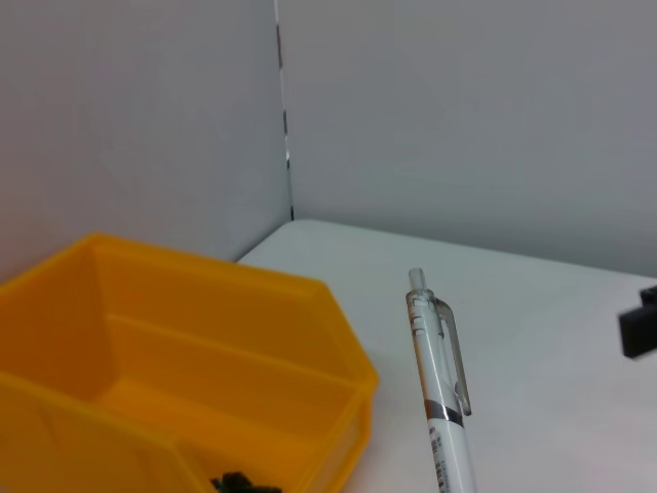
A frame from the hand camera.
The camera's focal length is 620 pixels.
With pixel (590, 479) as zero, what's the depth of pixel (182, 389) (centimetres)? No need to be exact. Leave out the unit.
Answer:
7
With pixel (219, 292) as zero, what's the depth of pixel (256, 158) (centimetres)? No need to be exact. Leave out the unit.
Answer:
27
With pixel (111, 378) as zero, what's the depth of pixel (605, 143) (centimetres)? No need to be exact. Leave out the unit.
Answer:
11
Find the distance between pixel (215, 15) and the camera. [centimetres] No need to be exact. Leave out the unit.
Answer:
56
